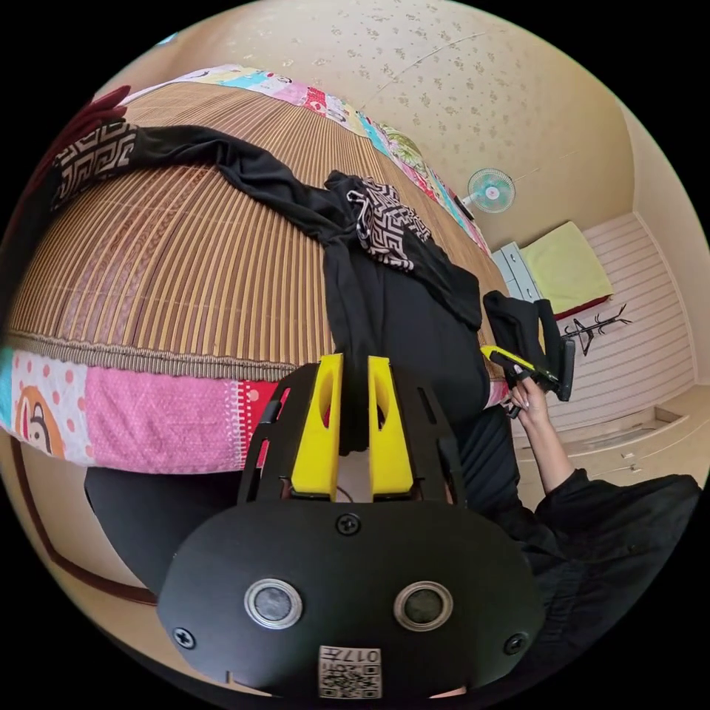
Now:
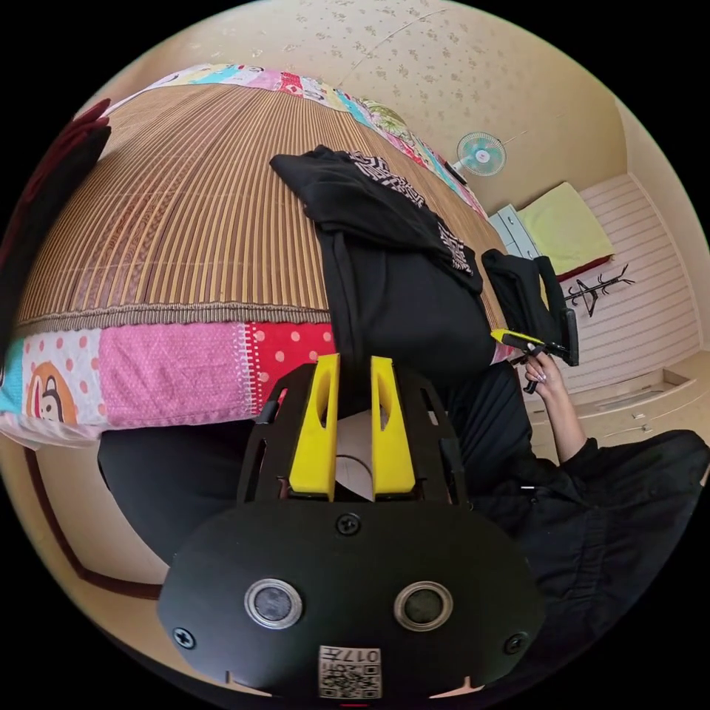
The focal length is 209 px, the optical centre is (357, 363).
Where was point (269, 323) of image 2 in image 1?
[264, 382]
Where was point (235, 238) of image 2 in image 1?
[235, 278]
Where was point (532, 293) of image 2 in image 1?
[531, 337]
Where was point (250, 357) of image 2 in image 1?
[242, 417]
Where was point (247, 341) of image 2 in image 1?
[239, 400]
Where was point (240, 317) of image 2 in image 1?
[234, 375]
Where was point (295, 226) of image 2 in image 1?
[301, 267]
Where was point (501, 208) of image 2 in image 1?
[504, 245]
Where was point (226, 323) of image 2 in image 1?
[218, 380]
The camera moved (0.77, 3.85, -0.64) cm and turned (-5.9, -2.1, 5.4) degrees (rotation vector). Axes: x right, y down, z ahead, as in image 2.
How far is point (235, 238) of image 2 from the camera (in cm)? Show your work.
Match in image 1: (235, 278)
Lens distortion: too large to triangulate
Estimated depth ≈ 15.7 cm
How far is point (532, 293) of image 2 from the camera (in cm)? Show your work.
Match in image 1: (531, 337)
Lens distortion: too large to triangulate
Estimated depth ≈ 55.5 cm
